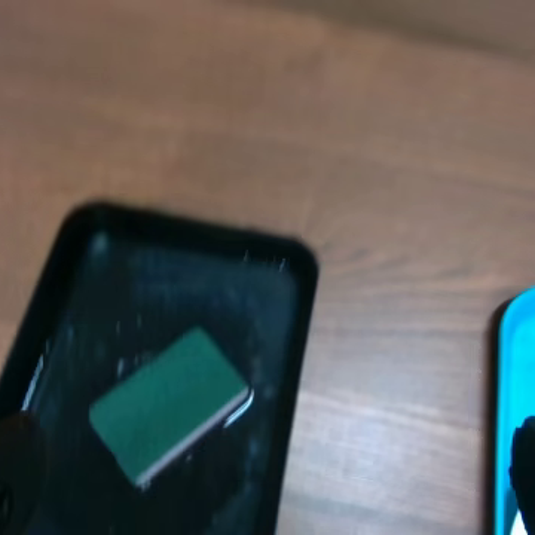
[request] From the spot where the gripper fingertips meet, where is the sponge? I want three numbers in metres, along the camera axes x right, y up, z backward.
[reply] -0.077, -0.057, -0.204
